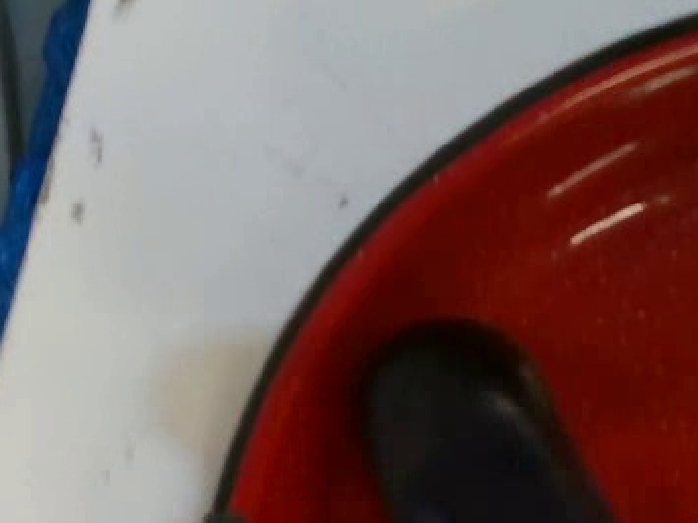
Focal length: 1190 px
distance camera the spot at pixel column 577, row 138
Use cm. 22.9 centimeters
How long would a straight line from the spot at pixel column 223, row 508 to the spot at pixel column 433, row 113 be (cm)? 9.9 centimeters
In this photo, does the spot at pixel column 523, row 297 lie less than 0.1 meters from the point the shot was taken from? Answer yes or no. no
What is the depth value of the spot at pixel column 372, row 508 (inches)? 9.8 inches
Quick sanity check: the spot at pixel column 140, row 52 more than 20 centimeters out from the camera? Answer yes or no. yes
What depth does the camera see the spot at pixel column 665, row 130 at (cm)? 23.6 centimeters
